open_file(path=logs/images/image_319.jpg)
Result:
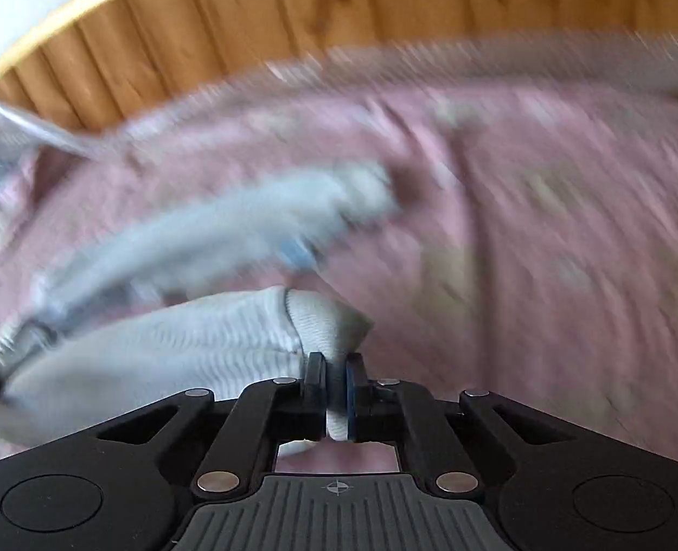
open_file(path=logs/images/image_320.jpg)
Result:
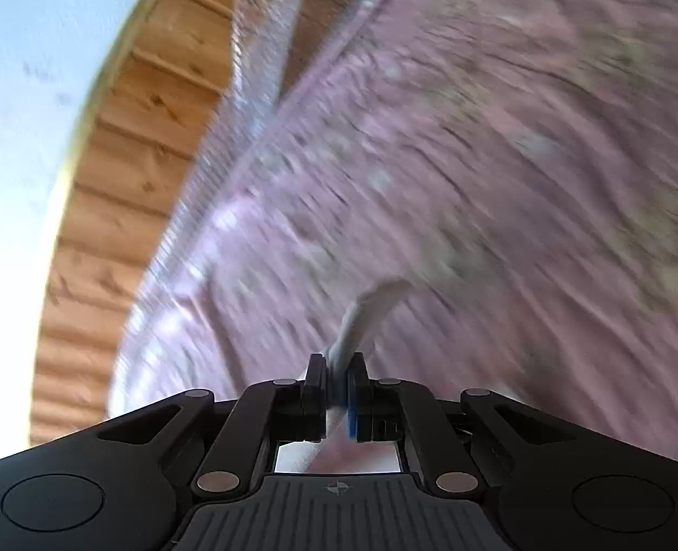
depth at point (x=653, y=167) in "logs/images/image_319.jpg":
0.26 m.
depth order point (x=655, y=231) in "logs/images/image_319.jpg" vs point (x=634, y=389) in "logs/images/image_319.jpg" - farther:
Point (x=655, y=231) in "logs/images/image_319.jpg".
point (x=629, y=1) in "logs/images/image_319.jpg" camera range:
0.23 m.
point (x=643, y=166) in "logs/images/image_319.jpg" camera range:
0.27 m.
